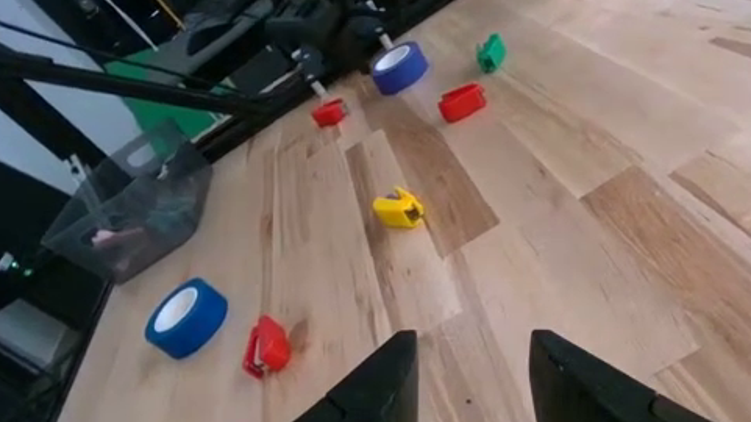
- how far is the blue tape roll at pixel <189, 316> in front of gripper along the direction its pointing
No need to be exact.
- 25 centimetres
- 10 centimetres forward along the gripper axis — would that still leave it short of the yellow stapler? Answer yes or no.
- yes
- quick check: the yellow stapler left or right of the tool tip
- left
- What lateral correction lines the TCP up with the blue tape roll at pixel <189, 316>? No need to be exact.
- 20 centimetres left
